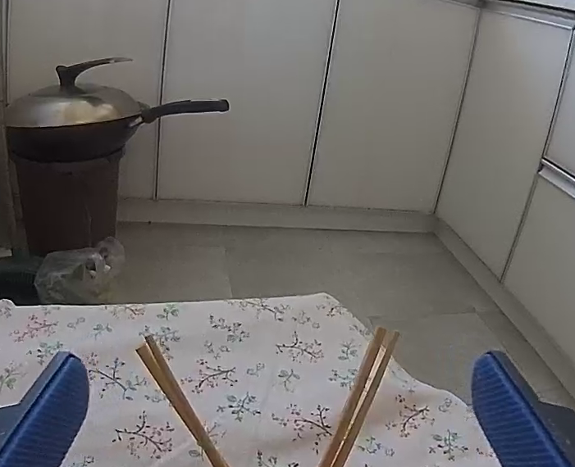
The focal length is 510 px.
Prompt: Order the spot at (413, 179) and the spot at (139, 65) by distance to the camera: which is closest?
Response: The spot at (139, 65).

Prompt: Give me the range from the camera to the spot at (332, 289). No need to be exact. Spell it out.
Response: One thousand two hundred seventeen millimetres.

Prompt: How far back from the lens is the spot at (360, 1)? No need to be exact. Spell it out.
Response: One thousand one hundred fifty-two millimetres.

